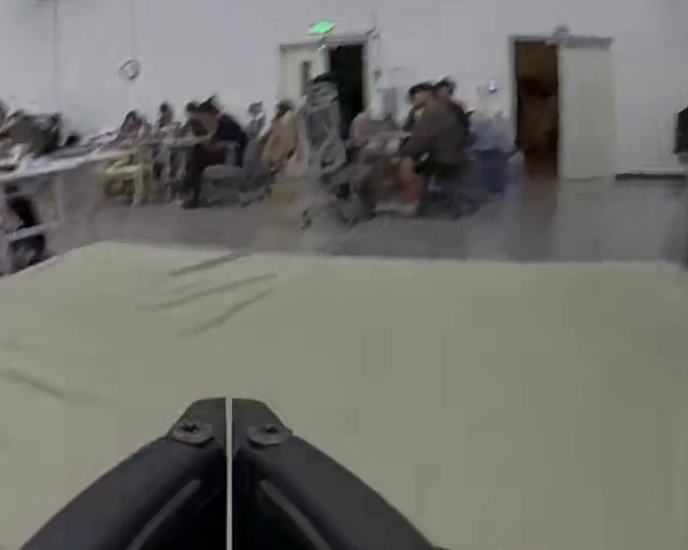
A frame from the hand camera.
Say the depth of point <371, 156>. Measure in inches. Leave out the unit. 163.3
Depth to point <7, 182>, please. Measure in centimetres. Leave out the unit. 145.7
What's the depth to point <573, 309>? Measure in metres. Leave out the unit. 1.037
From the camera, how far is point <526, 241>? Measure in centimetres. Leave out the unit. 363.6
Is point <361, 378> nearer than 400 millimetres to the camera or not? nope
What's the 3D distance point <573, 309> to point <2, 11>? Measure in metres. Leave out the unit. 10.838
